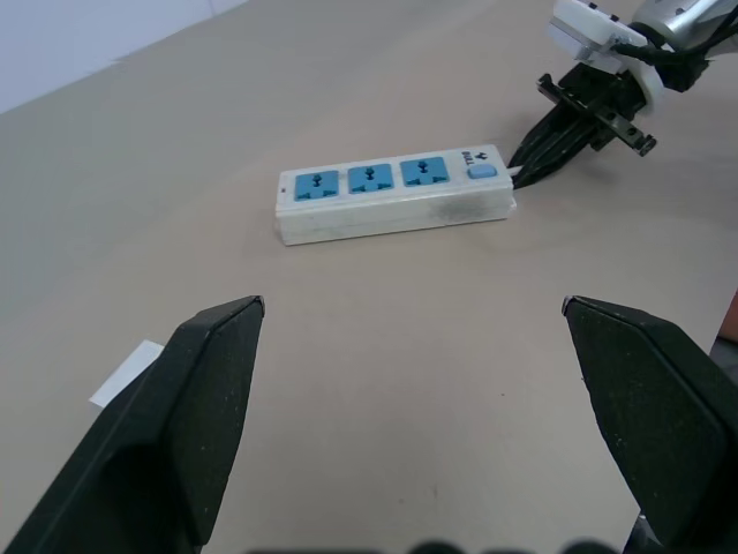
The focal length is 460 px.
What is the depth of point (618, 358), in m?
0.081
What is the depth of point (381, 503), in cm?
21.7
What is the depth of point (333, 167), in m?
0.351
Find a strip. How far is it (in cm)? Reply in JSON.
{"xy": [392, 206], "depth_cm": 32.6}
